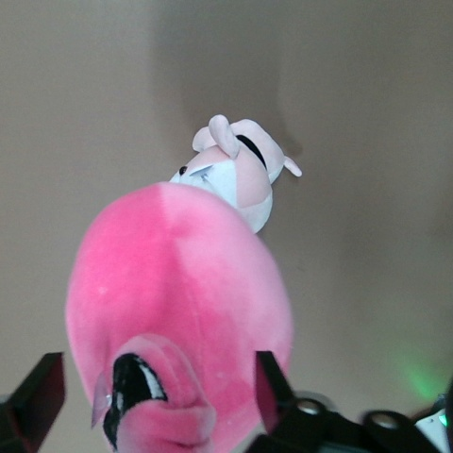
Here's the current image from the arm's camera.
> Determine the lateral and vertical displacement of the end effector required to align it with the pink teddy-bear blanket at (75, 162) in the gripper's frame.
The camera can't see the pink teddy-bear blanket from here.
